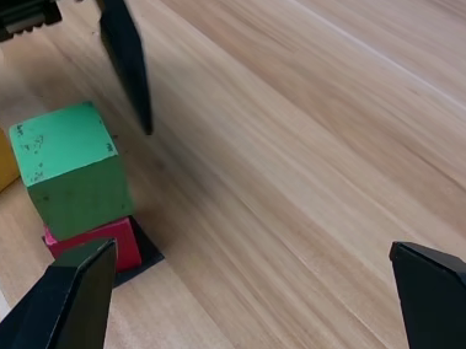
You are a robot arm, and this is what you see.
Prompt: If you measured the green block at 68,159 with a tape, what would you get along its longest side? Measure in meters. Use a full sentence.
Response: Judging from the image, the green block at 68,159 is about 0.056 m long.

